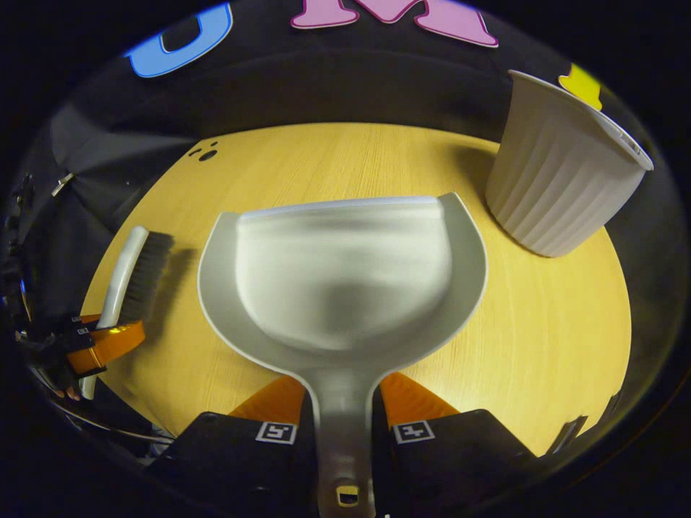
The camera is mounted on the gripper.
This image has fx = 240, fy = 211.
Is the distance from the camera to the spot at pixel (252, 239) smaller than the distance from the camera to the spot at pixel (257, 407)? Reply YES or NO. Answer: NO
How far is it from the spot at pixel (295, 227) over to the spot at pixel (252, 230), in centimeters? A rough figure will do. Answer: 4 cm
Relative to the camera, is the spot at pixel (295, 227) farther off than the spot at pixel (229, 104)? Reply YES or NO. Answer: NO
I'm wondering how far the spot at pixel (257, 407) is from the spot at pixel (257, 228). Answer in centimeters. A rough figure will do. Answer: 16 cm
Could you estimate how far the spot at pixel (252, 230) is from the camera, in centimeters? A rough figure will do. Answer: 20 cm
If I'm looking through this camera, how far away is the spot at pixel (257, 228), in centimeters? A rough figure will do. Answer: 20 cm
